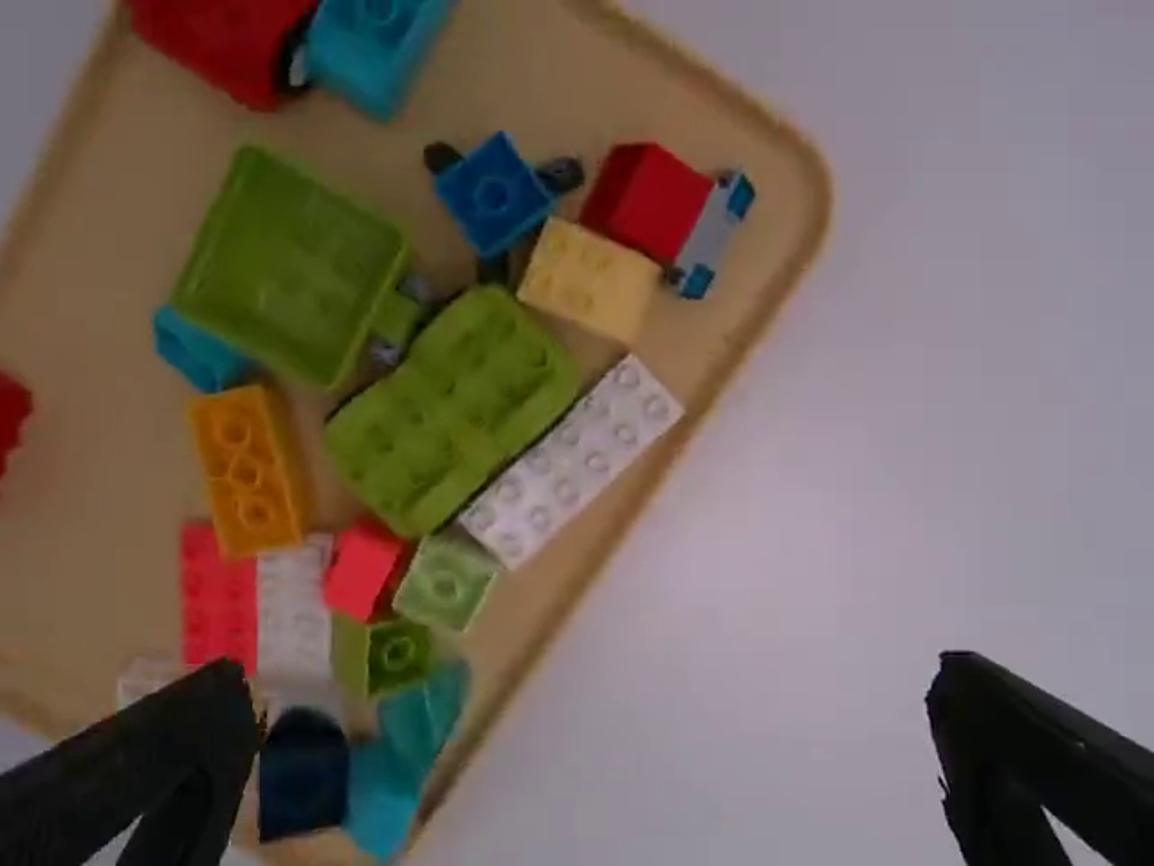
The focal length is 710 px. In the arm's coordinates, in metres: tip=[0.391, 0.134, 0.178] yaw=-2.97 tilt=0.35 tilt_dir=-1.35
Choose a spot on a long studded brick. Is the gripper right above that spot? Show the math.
Long studded brick: pixel (567, 460)
Spot straight below the gripper: (603, 477)
Offset right in the picture ≈ -0.015 m
Offset up in the picture ≈ 0.007 m
Picture right, in the arm's axes = (cos(yaw), sin(yaw)) = (cos(-2.97), sin(-2.97)) = (-0.985, -0.171)
Picture up, in the arm's axes = (-sin(yaw), cos(yaw)) = (0.171, -0.985)
Move = offset right × picture right + offset up × picture up = -0.015 × (-0.985, -0.171) + 0.007 × (0.171, -0.985) = (0.016, -0.004) m
Goal = tip + move = (0.391, 0.134) + (0.016, -0.004) = (0.407, 0.130) m
Distance to move = √(0.016² + (-0.004)²) = 0.016 m
Lined up (within 0.02 m)? 0.016 < 0.02, so yes
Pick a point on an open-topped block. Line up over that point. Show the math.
Open-topped block: pixel (291, 267)
Spot straight below the gripper: (603, 477)
Offset right in the picture ≈ -0.108 m
Offset up in the picture ≈ 0.080 m
Picture right, in the arm's axes = (cos(yaw), sin(yaw)) = (cos(-2.97), sin(-2.97)) = (-0.985, -0.171)
Picture up, in the arm's axes = (-sin(yaw), cos(yaw)) = (0.171, -0.985)
Move = offset right × picture right + offset up × picture up = -0.108 × (-0.985, -0.171) + 0.080 × (0.171, -0.985) = (0.120, -0.060) m
Goal = tip + move = (0.391, 0.134) + (0.120, -0.060) = (0.511, 0.074) m
Distance to move = √(0.120² + (-0.060)²) = 0.134 m
Lined up before the move (within 0.02 m)? 0.134 ≥ 0.02, so no
